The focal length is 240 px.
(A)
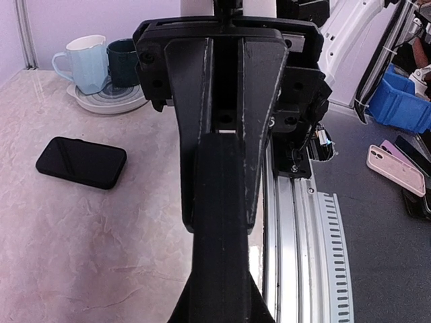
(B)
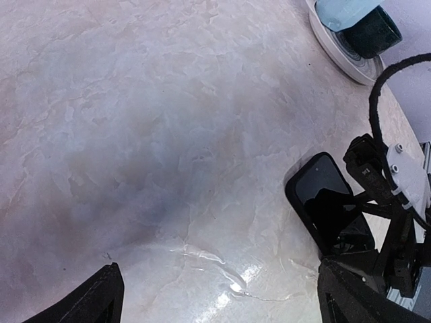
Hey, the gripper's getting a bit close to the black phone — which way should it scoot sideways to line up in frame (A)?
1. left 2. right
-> 1
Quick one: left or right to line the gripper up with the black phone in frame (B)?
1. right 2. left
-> 1
